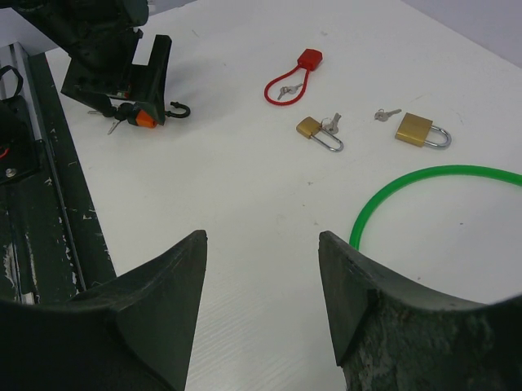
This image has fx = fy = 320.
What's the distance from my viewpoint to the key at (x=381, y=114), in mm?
485 millimetres
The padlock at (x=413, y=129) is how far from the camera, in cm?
44.8 centimetres
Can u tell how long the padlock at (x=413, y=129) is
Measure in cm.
7.2 centimetres
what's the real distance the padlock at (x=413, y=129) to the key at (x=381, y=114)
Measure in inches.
2.3 inches
